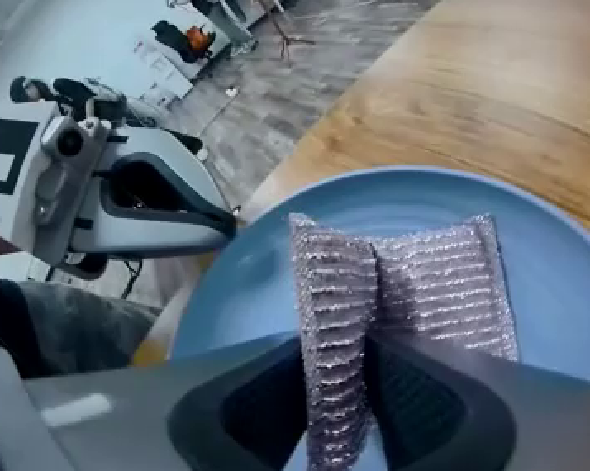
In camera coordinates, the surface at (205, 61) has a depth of 336.7 cm.
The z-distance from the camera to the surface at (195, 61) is 329.6 cm.
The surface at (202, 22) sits 303.8 cm from the camera.
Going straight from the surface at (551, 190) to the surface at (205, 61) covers 450.7 cm.
